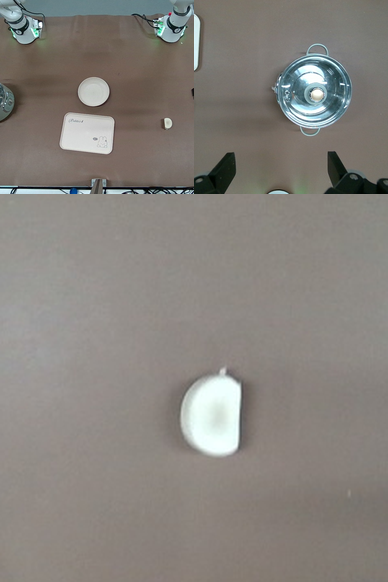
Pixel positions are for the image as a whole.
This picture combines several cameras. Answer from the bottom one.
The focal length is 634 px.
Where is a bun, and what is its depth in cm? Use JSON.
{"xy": [212, 413], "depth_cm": 51.9}
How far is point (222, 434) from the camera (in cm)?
52.2
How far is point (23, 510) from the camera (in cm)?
55.6
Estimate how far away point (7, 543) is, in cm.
56.2
